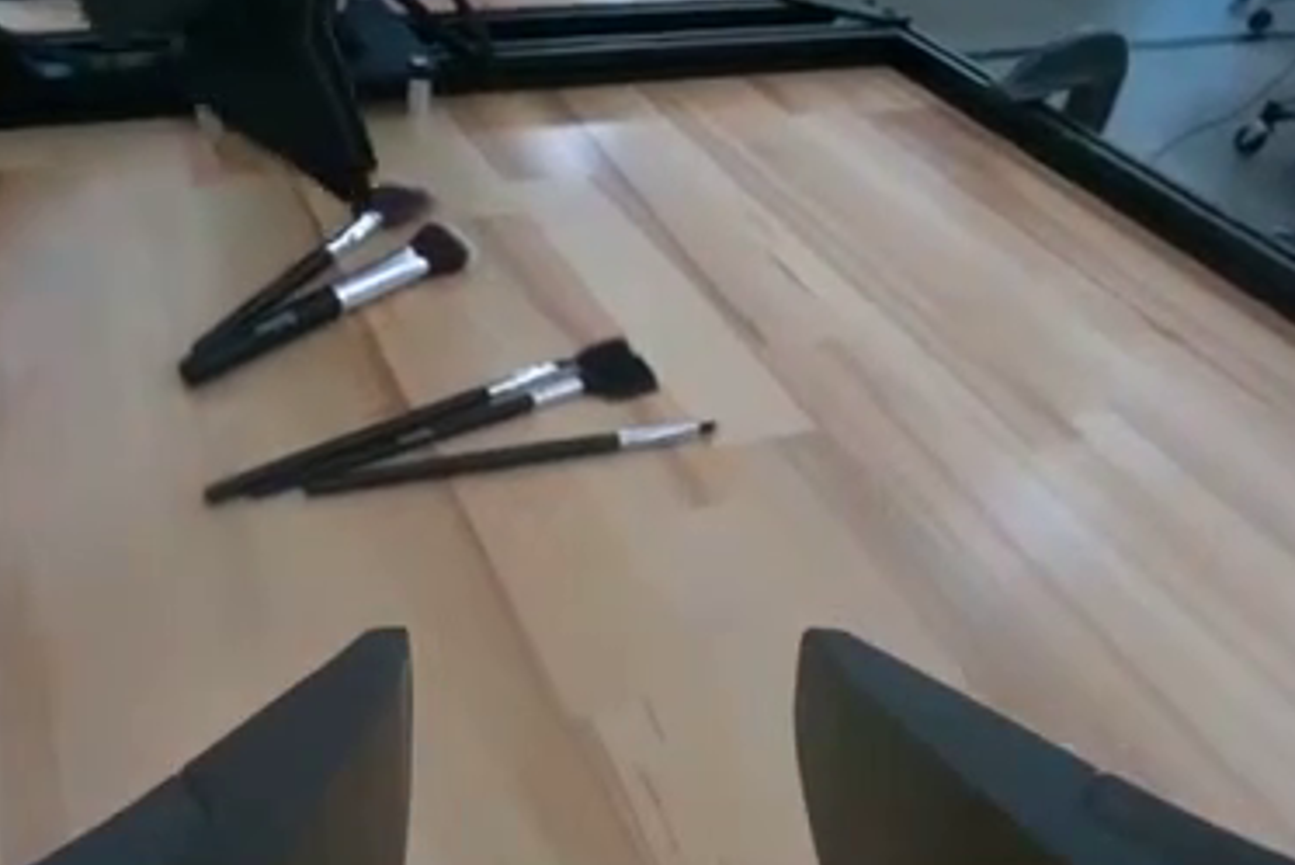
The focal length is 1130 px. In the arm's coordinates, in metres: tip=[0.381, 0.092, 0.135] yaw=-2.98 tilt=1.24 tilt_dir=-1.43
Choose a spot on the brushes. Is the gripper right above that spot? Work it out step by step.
Brushes: pixel (453, 404)
Where the gripper would land: below the picture
Gap right in the picture ≈ -0.022 m
Gap up in the picture ≈ 0.245 m
Picture right, in the arm's axes = (cos(yaw), sin(yaw)) = (cos(-2.98), sin(-2.98)) = (-0.987, -0.161)
Picture up, in the arm's axes = (-sin(yaw), cos(yaw)) = (0.161, -0.987)
Move = gap right × picture right + gap up × picture up = -0.022 × (-0.987, -0.161) + 0.245 × (0.161, -0.987) = (0.061, -0.238) m
Target = tip + move = (0.381, 0.092) + (0.061, -0.238) = (0.442, -0.146) m
Distance to move = √(0.061² + (-0.238)²) = 0.246 m
Lined up (within 0.02 m)? 0.246 ≥ 0.02, so no
